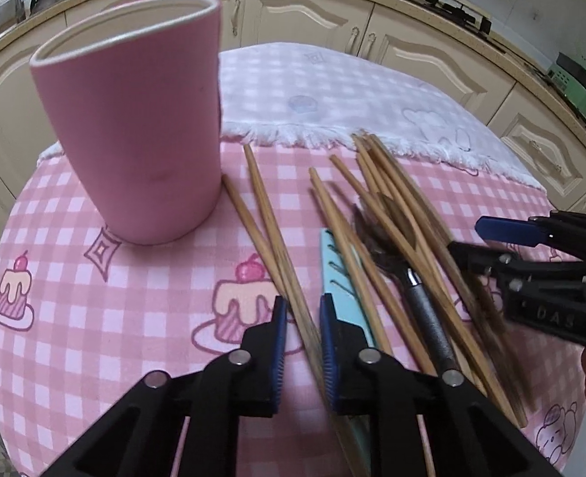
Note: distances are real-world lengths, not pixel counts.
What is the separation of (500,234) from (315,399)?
16.8 cm

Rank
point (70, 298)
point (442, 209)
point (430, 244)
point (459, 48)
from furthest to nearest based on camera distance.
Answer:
1. point (459, 48)
2. point (442, 209)
3. point (430, 244)
4. point (70, 298)

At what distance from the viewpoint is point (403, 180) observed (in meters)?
0.177

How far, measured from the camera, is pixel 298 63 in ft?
0.855

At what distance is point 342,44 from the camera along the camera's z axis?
1.996ft

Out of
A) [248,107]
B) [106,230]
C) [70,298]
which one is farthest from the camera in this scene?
[248,107]

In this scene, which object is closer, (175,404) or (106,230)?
(175,404)

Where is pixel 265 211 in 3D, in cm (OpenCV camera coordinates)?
(-1.6, -1.5, 15.3)

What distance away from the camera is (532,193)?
0.760ft

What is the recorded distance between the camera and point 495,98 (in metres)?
0.485

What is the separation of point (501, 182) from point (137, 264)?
1.066 ft

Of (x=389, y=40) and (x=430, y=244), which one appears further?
(x=389, y=40)

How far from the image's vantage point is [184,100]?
0.084m

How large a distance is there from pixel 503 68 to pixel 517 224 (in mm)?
590

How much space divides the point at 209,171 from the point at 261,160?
55mm

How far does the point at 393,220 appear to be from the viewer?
0.159 m

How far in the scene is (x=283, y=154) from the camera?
0.183 metres

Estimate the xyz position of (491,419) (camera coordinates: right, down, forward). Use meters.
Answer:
(0.050, 0.046, 0.044)

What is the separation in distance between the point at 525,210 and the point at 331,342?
268 millimetres

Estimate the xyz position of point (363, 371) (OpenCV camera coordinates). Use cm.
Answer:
(2.0, 3.9, 7.2)

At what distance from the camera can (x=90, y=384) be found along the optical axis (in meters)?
0.091

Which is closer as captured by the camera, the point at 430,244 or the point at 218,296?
the point at 218,296

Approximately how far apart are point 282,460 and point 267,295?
8.2 centimetres
